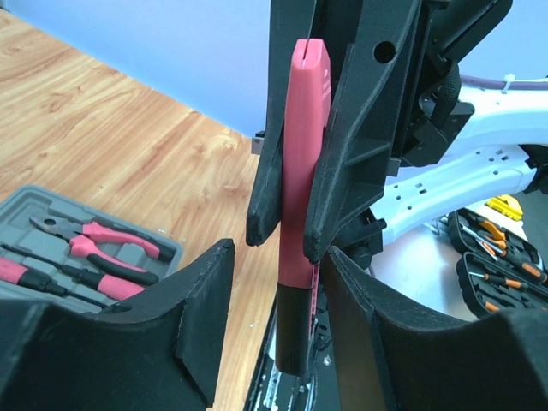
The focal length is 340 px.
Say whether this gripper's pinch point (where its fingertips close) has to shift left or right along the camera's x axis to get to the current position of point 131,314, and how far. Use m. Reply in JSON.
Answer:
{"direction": "left", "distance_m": 0.029}

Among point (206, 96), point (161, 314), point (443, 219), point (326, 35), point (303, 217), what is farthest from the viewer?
point (443, 219)

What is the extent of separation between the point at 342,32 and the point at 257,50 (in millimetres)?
527

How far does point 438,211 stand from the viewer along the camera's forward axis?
40.3cm

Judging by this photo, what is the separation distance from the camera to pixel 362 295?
8.8 cm

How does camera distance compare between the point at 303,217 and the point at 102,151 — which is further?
the point at 102,151

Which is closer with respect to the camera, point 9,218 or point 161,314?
point 161,314

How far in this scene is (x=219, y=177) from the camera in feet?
1.852

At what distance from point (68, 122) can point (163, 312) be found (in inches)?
21.61

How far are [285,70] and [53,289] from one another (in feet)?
1.114

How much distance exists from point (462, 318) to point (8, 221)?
0.684 metres

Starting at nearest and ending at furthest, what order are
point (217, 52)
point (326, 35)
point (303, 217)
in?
point (303, 217) < point (326, 35) < point (217, 52)

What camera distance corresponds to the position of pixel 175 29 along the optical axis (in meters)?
0.622

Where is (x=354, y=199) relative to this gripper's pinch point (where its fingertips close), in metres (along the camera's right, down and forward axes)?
(0.034, -0.022, -0.003)

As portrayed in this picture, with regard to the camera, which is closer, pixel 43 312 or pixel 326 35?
pixel 43 312

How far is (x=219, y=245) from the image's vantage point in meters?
0.137

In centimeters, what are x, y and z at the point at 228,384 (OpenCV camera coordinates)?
(-5.6, 19.3, 36.3)

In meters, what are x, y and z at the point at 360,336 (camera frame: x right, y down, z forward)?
(0.019, 0.030, 0.077)

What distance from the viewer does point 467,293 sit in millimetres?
602

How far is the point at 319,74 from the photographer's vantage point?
0.099 m

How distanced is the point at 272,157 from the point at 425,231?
67.8 cm

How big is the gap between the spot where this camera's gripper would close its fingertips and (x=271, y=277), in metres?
0.339

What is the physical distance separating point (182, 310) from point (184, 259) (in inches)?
14.97

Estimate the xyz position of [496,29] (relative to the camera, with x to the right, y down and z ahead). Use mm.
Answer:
(339, -280, 516)

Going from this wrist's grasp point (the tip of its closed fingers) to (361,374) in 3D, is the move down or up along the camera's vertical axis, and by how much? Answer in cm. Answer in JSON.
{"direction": "down", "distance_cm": 1.9}

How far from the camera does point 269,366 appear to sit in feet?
1.303

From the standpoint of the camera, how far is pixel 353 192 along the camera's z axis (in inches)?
5.94
